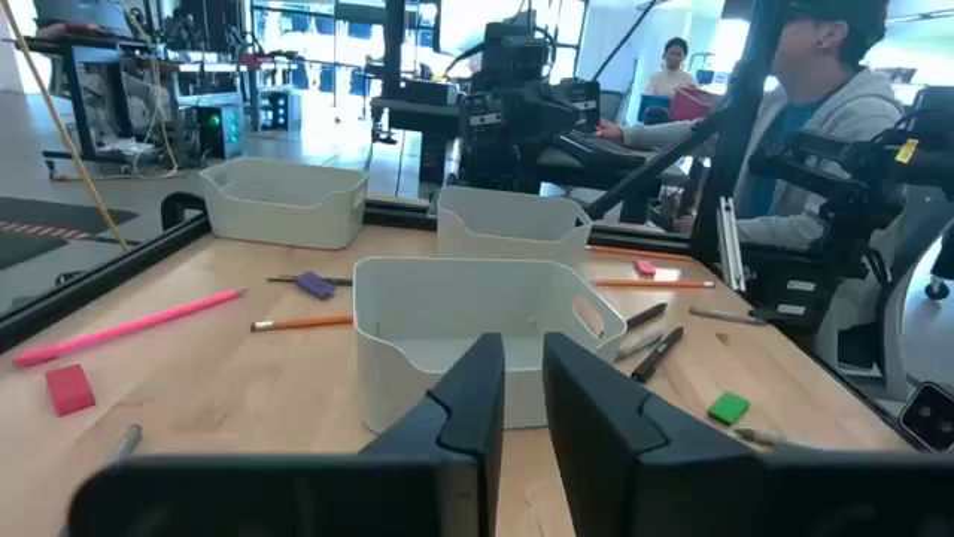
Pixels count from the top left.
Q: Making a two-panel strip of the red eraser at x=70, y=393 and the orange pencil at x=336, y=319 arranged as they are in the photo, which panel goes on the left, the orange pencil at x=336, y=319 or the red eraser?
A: the red eraser
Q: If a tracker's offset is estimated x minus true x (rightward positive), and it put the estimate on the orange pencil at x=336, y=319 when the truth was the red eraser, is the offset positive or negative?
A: positive
